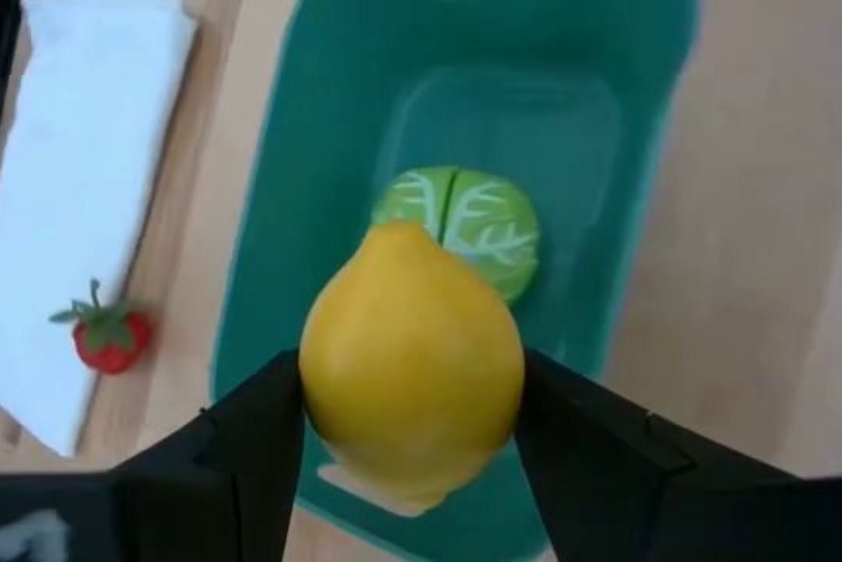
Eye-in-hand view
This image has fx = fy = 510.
Operator: Compared to 0.08 meters, is the yellow oval toy lemon at (412, 372) wider?
(1) Yes (2) No
Robot: (2)
Operator: How far off is the white cloth at (60, 233) from whoever took this picture?
(1) 0.275 meters (2) 0.126 meters
Robot: (1)
Operator: Of the two, the yellow oval toy lemon at (412, 372) and the strawberry at (111, 333), which one is farther back?
(1) the strawberry (2) the yellow oval toy lemon
Robot: (1)
